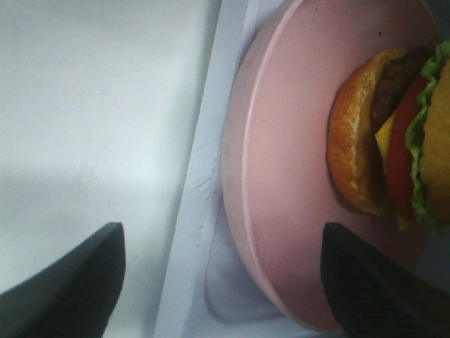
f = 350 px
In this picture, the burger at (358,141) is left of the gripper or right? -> right
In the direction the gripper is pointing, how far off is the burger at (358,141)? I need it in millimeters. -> approx. 83 mm
